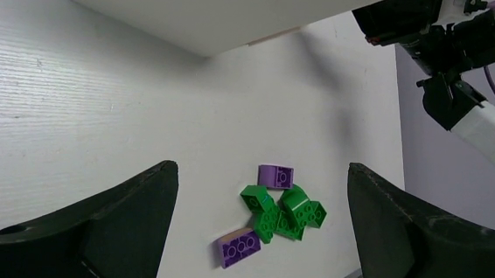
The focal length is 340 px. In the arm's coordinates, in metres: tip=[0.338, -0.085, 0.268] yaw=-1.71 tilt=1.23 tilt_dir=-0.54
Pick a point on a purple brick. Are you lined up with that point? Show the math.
Purple brick: pixel (273, 176)
Spot straight below the gripper: (67, 178)
Error right in the picture ≈ 0.260 m
Error up in the picture ≈ 0.009 m
Picture right, in the arm's axes = (cos(yaw), sin(yaw)) = (cos(-1.71), sin(-1.71)) = (-0.139, -0.990)
Picture up, in the arm's axes = (-sin(yaw), cos(yaw)) = (0.990, -0.139)
Move = error right × picture right + error up × picture up = 0.260 × (-0.139, -0.990) + 0.009 × (0.990, -0.139) = (-0.027, -0.259) m
Target = tip + move = (0.338, -0.085) + (-0.027, -0.259) = (0.311, -0.344) m
Length of the move = √((-0.027)² + (-0.259)²) = 0.260 m
Lined up (within 0.02 m)? 0.260 ≥ 0.02, so no
